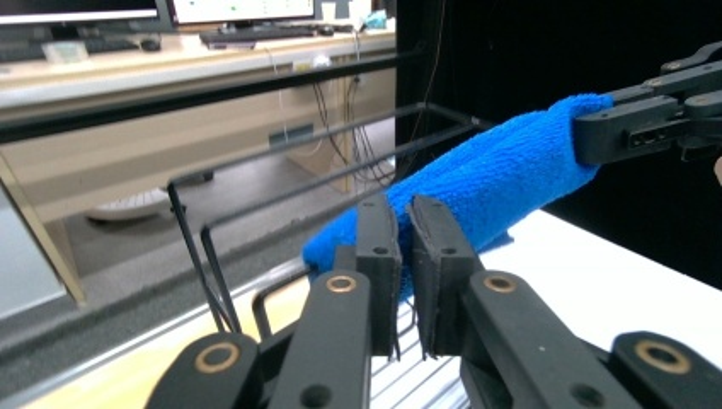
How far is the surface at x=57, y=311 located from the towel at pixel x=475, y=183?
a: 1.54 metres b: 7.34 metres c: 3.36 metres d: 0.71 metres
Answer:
a
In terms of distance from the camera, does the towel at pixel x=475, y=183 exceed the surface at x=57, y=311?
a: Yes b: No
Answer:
b
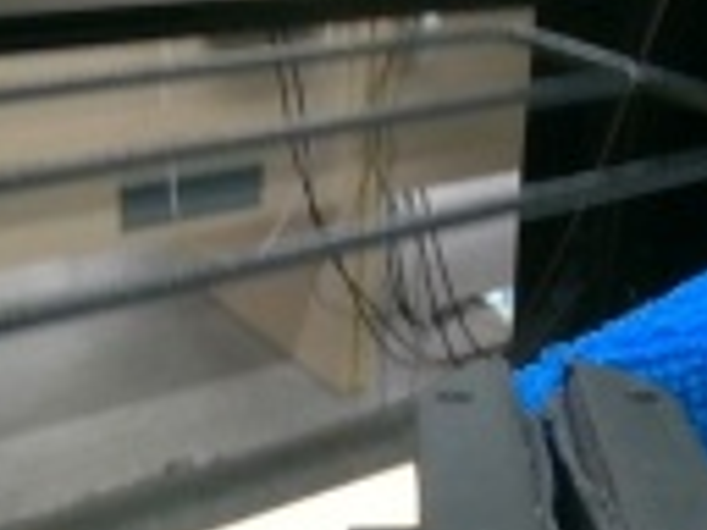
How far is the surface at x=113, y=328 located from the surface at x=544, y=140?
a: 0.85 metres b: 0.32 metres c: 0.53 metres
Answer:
a
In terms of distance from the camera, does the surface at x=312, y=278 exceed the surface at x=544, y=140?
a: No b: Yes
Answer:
b
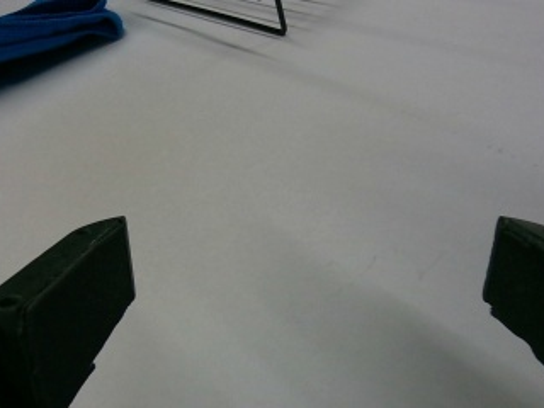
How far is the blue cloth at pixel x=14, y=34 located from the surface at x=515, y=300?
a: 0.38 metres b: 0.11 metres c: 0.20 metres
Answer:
a
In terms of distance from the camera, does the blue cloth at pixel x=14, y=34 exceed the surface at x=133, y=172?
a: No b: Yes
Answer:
b
